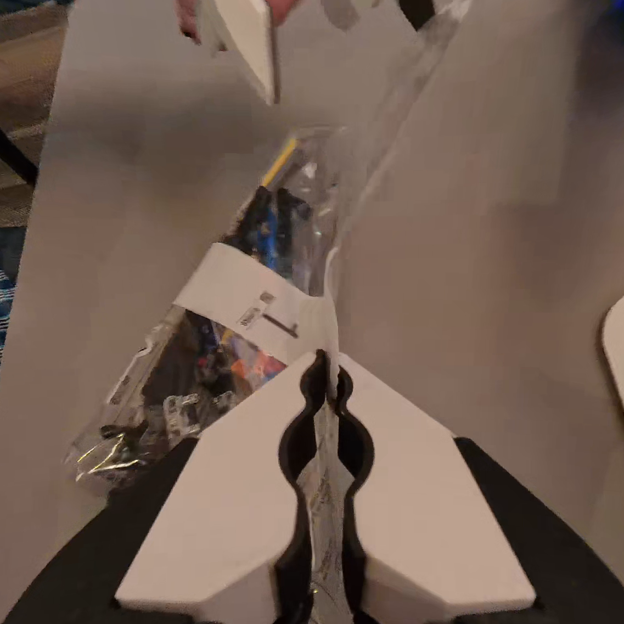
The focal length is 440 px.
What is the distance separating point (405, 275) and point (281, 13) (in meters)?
0.153

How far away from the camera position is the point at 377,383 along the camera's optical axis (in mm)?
112

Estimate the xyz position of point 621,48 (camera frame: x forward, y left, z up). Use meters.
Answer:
(0.289, -0.184, 0.150)

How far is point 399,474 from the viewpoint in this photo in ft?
0.263

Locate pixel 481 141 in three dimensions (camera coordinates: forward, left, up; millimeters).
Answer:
(282, -101, 96)

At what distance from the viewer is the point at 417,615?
0.193 ft

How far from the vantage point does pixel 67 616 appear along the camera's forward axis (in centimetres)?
5.5

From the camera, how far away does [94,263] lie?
31.3 centimetres

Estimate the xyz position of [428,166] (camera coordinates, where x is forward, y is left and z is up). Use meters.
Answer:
(0.283, -0.071, 0.082)

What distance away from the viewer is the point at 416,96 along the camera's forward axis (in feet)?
1.023

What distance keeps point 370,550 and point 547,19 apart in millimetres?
359

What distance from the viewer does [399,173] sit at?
0.286m

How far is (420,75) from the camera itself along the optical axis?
31.9 centimetres

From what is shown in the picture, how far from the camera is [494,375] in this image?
0.692 ft
